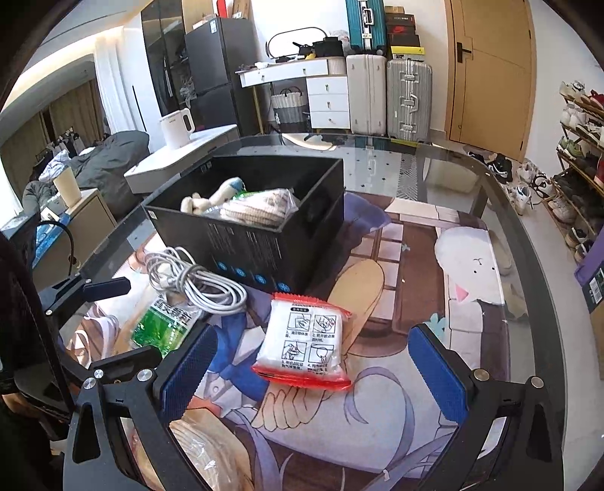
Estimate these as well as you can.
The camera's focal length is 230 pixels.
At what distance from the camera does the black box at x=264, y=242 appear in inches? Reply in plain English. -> Relative to the camera, the black box at x=264, y=242 sits at a depth of 5.7 in.
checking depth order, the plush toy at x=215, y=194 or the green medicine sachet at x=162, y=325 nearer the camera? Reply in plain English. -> Of the plush toy at x=215, y=194 and the green medicine sachet at x=162, y=325, the shallower in depth is the green medicine sachet.
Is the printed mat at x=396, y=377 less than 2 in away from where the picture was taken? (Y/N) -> N
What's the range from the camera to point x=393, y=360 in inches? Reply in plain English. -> Point x=393, y=360 is at a depth of 5.7 in.
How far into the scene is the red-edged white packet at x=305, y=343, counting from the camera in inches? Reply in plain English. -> The red-edged white packet at x=305, y=343 sits 5.4 in from the camera.
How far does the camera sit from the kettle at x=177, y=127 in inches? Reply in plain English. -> The camera is separated from the kettle at x=177, y=127 by 39.0 in.
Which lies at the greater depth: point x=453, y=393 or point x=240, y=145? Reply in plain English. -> Checking point x=453, y=393 against point x=240, y=145, the farther from the camera turns out to be point x=240, y=145.
